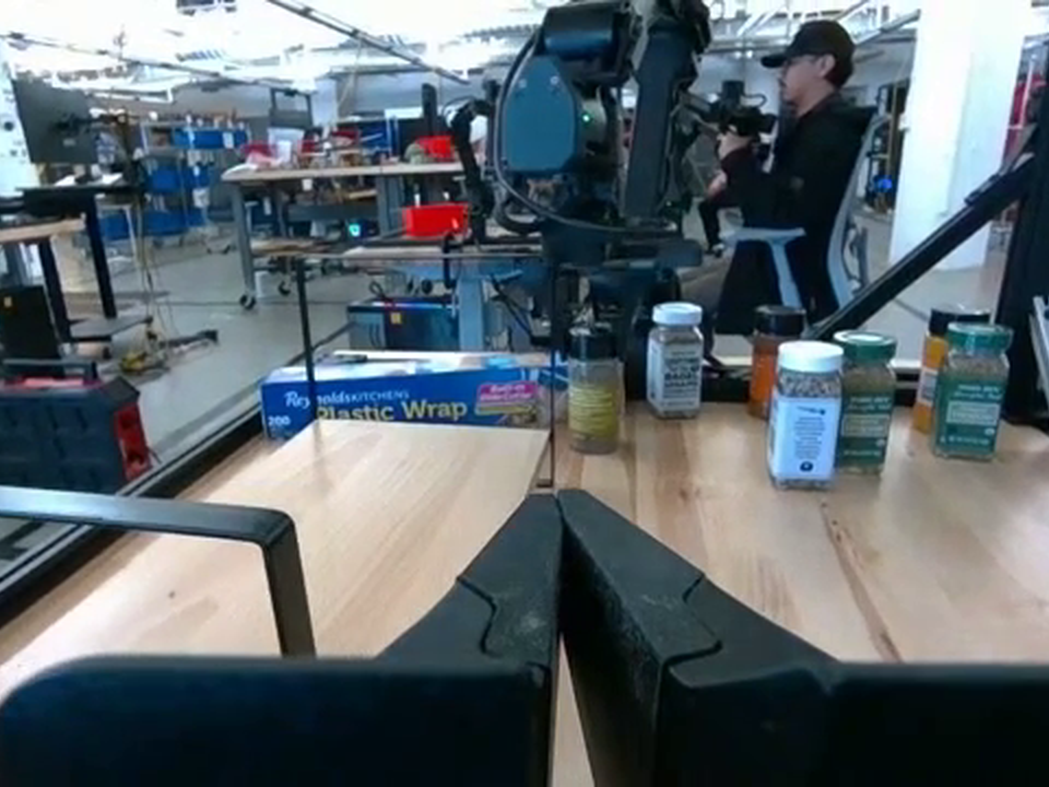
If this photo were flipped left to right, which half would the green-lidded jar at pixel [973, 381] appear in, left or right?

left

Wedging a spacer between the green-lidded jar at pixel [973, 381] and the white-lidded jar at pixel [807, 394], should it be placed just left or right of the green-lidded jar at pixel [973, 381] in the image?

left

